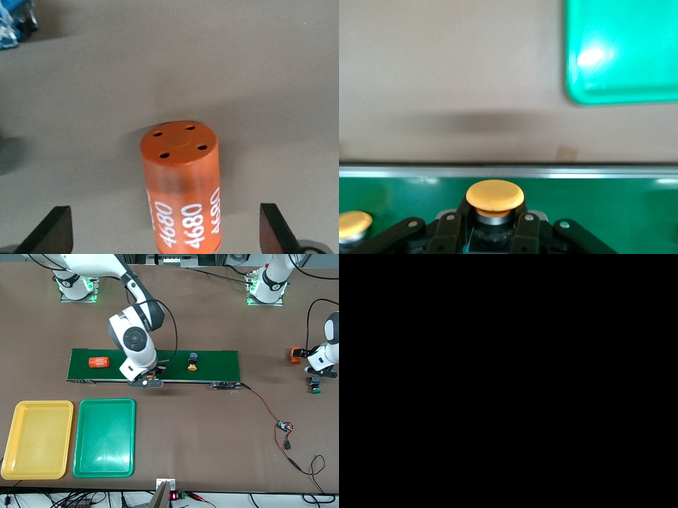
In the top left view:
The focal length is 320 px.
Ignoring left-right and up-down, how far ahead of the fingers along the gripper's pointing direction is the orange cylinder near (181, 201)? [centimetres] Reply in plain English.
1.2 centimetres.
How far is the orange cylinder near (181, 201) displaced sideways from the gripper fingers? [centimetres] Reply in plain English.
Approximately 0.7 centimetres to the right.
